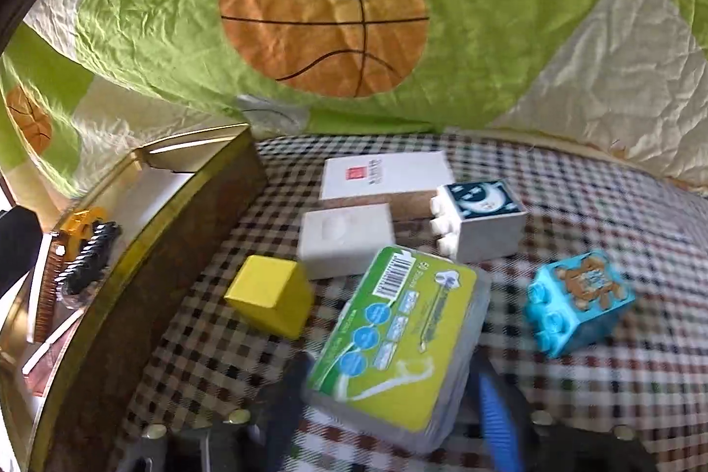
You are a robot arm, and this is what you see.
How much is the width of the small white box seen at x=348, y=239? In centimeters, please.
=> ~4.7 cm
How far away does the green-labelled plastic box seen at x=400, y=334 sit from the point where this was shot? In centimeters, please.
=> ~11.0 cm
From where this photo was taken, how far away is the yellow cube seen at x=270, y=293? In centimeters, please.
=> ~11.6 cm
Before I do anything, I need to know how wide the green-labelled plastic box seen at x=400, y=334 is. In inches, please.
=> ~2.1 in
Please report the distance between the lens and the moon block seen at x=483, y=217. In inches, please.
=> ~5.3 in
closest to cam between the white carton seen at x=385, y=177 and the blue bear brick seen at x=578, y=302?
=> the blue bear brick
